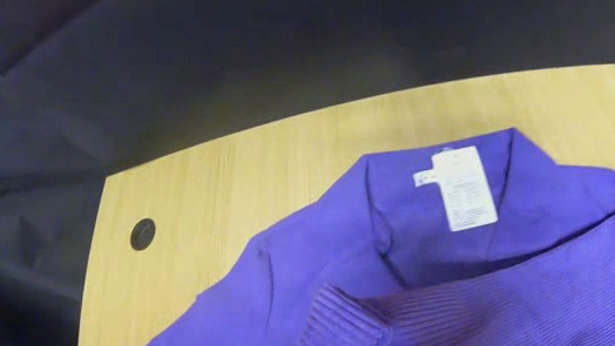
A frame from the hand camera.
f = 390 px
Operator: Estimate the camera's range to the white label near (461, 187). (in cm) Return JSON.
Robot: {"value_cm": 37.4}
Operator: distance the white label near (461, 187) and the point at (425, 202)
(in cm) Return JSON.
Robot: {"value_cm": 4.4}
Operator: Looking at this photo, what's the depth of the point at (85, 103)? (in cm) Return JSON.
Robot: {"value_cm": 38.8}
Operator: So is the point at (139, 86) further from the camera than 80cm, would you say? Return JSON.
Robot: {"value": false}
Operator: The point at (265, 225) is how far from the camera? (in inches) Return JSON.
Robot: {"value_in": 18.0}
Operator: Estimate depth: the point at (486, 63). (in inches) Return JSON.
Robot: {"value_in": 16.1}
